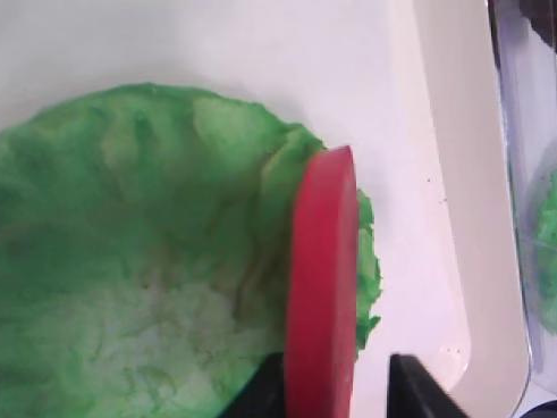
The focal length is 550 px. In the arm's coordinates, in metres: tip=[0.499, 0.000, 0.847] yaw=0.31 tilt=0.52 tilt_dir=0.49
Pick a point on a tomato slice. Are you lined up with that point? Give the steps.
Tomato slice: at (321, 342)
Spot straight below the gripper: (263, 307)
Gap right in the picture ≈ -0.017 m, ignoring height (the point only appears right of the landing spot because of the viewpoint)
Gap up in the picture ≈ 0.021 m, ignoring height (the point only appears below the landing spot because of the viewpoint)
Picture right, in the arm's axes = (cos(yaw), sin(yaw)) = (cos(0.31), sin(0.31)) = (0.952, 0.305)
Picture up, in the arm's axes = (-sin(yaw), cos(yaw)) = (-0.305, 0.952)
Move = gap right × picture right + gap up × picture up = -0.017 × (0.952, 0.305) + 0.021 × (-0.305, 0.952) = (-0.023, 0.015) m
Target = tip + move = (0.499, 0.000) + (-0.023, 0.015) = (0.476, 0.015) m
Distance to move = √((-0.023)² + 0.015²) = 0.027 m
Lined up (within 0.02 m)? 0.027 ≥ 0.02, so no
